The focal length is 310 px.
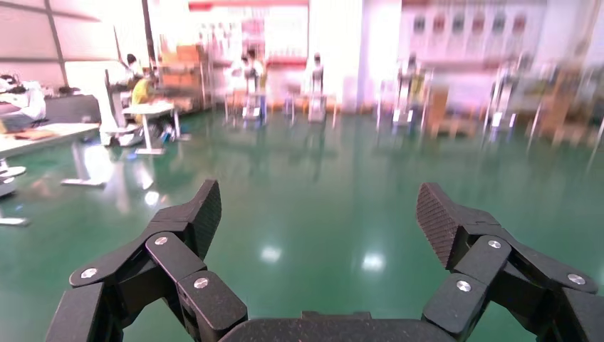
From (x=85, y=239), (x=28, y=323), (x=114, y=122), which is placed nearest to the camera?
(x=28, y=323)

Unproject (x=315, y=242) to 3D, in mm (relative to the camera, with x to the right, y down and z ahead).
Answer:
(108, 576, 2622)

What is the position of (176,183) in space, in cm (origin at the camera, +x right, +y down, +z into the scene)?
(-148.3, 10.7, 366.2)

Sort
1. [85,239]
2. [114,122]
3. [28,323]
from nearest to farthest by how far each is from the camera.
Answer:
[28,323]
[85,239]
[114,122]

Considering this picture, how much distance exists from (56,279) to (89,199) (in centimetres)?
129.1

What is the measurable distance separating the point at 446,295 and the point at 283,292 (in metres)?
2.211

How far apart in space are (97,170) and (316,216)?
2.955 m

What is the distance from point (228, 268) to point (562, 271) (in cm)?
245.8

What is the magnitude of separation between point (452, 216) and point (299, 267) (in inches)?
92.02

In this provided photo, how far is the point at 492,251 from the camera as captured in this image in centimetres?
10.2

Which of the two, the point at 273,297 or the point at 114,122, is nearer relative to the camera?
the point at 273,297

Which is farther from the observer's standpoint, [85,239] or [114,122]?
[114,122]

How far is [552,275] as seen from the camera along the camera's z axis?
9.4 cm

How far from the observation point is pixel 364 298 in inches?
81.24

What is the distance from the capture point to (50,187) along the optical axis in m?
3.469

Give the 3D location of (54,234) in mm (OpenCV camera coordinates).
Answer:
(-2112, 514, 2616)

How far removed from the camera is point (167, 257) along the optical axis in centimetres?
9.9

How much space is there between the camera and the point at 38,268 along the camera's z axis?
2.235 metres

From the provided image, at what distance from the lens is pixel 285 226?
9.316 feet

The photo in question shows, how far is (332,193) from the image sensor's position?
132.96 inches

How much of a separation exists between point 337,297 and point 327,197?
1364 millimetres

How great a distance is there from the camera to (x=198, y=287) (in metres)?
0.086

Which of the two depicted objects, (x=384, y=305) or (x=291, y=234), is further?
(x=291, y=234)
